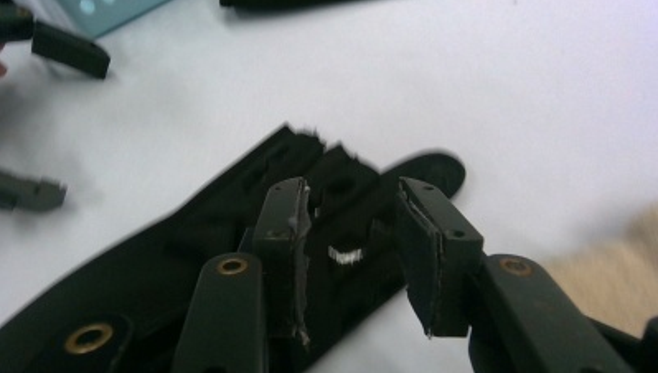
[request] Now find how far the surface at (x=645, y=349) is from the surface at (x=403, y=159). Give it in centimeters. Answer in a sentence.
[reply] The surface at (x=645, y=349) lies at a distance from the surface at (x=403, y=159) of about 13.2 cm.
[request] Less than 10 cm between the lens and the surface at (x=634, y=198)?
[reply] no
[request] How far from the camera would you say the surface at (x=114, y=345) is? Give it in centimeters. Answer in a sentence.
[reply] From where the picture was taken, the surface at (x=114, y=345) is about 5.3 cm away.
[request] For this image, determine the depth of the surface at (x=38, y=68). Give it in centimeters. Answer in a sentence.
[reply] The surface at (x=38, y=68) appears at a camera distance of 24.2 cm.
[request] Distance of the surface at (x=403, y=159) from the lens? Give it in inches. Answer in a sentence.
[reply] The depth of the surface at (x=403, y=159) is 7.2 in.
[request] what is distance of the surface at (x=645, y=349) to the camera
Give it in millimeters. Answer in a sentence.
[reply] Along the camera's viewing axis, the surface at (x=645, y=349) is 57 mm out.
